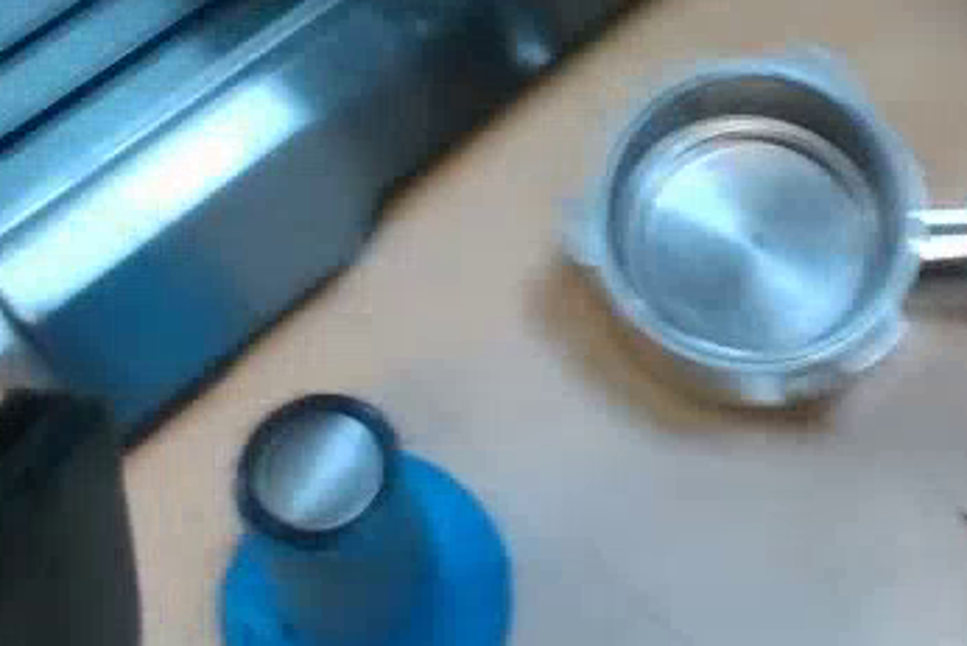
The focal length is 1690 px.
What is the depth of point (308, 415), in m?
0.251
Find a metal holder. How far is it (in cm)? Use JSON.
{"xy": [755, 233], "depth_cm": 32.3}
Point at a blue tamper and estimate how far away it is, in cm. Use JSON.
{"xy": [356, 569], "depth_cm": 25.0}
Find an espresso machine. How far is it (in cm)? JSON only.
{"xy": [227, 74], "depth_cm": 29.9}
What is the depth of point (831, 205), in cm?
32.0
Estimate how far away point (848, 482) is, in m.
0.318
